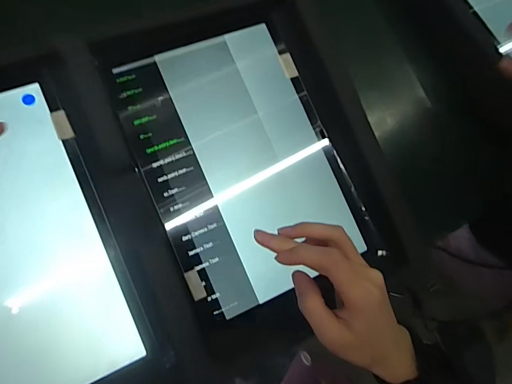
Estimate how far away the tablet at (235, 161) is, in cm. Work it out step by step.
Edge pixels: (186, 22), (285, 292)
Real size ~ 25.5 cm
Size in pixels = sqrt((285 - 186)**2 + (292 - 22)**2) = 288 px
Focal length ~ 370 px
Depth = focal length * real size / size in pixels = 370 * 25.5 / 288 = 32.8 cm
